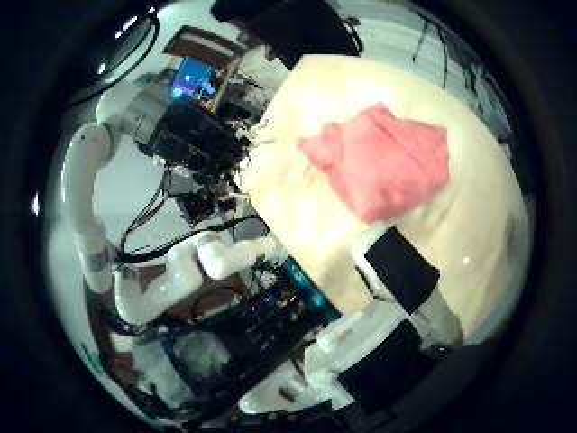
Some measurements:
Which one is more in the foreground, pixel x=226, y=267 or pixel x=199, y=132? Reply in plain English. pixel x=199, y=132
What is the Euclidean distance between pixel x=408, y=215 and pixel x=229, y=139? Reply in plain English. It comes to 41.3 centimeters.
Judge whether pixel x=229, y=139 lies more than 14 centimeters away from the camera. Yes.
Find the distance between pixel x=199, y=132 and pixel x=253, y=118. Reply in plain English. About 178.0 centimeters.
